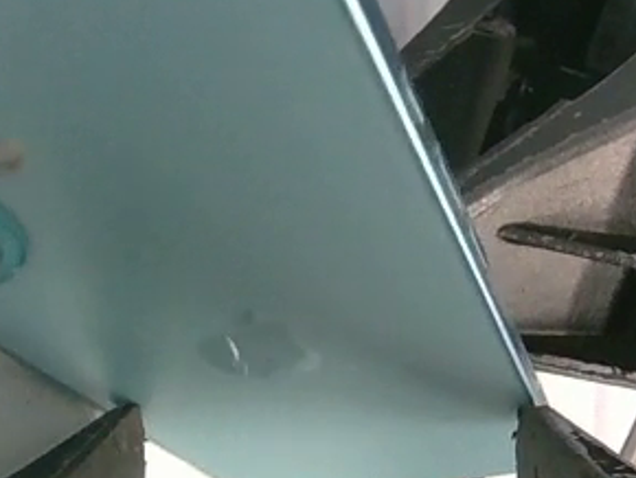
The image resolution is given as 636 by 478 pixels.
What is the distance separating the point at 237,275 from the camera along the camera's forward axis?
0.107 meters

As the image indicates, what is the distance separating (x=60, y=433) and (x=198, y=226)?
6.3 centimetres

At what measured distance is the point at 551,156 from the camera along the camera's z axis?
5.85 inches

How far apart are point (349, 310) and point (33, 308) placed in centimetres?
4.2

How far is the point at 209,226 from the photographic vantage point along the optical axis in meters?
0.098

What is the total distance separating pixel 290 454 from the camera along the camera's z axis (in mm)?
159

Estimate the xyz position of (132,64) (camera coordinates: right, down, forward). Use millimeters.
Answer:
(-16, -15, 77)

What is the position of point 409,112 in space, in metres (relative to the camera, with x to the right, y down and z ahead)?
(0.009, -0.012, 0.084)

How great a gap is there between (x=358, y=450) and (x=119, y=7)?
0.104 metres

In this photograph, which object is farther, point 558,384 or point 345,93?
point 558,384

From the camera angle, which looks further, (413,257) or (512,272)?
(512,272)

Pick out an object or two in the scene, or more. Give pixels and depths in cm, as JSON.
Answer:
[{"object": "teal phone", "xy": [108, 139], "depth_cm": 8.5}]

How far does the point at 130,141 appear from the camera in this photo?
3.36 inches

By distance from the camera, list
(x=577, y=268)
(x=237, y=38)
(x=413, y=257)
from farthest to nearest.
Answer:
(x=577, y=268) → (x=413, y=257) → (x=237, y=38)

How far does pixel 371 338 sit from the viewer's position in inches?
4.73

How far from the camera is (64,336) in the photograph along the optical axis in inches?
4.80

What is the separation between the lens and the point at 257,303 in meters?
0.113
